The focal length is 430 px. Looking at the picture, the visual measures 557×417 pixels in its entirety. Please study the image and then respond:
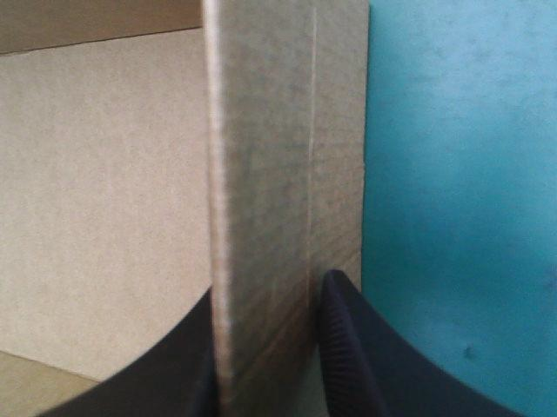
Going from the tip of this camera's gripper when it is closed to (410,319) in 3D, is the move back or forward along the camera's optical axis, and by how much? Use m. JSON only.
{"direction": "forward", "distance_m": 0.041}

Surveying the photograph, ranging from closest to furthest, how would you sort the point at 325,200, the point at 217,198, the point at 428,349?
the point at 217,198 < the point at 325,200 < the point at 428,349

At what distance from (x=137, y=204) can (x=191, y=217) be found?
29 mm

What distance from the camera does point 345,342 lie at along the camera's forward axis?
0.087 m

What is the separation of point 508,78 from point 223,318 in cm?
12.4

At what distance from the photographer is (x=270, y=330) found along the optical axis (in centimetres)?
8.5

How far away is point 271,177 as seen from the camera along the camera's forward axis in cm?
8.1

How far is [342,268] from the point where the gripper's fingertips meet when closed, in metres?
0.022

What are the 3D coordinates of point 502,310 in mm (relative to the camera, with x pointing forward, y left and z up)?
(149, -77, -42)

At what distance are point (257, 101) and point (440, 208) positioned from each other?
0.104m

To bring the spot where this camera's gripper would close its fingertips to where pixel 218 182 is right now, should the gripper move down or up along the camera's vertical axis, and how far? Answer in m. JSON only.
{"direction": "up", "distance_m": 0.033}

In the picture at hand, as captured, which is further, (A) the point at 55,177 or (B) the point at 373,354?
(A) the point at 55,177

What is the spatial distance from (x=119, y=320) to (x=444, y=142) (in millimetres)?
166

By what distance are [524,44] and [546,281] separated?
77mm

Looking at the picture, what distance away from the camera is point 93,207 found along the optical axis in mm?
203

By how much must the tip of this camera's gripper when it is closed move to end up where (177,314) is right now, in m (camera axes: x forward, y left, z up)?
(0.071, 0.046, -0.025)

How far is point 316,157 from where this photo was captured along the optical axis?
0.104 m

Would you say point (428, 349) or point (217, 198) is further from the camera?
point (428, 349)

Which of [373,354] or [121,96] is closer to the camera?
[373,354]

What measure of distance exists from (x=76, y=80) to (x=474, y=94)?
0.534 feet

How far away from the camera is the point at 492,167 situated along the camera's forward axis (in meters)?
0.146

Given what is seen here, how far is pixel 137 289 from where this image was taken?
19.9 cm

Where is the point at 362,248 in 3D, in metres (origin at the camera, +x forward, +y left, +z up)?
(0.169, -0.033, -0.024)

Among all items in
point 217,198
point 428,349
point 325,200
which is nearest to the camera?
point 217,198

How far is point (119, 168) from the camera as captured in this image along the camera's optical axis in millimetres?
191

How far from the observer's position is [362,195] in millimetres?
162

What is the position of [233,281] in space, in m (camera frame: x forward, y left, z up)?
(0.072, 0.007, -0.016)
